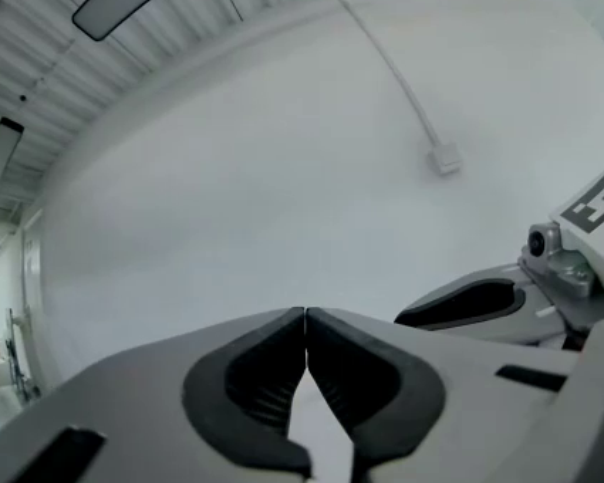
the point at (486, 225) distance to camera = 56.2 cm
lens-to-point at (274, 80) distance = 76.7 cm
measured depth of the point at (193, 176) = 83.9 cm
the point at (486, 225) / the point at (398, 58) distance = 72.4 cm
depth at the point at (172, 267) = 84.4 cm
